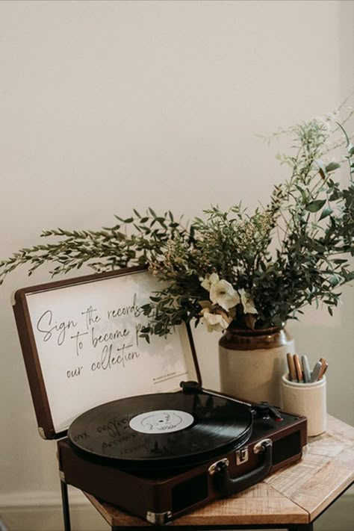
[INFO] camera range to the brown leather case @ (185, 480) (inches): 60.2
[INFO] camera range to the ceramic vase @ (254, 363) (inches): 71.3
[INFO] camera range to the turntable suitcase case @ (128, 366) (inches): 71.8
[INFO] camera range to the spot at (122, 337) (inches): 71.7
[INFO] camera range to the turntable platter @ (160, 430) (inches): 63.9
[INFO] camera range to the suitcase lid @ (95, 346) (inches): 70.4
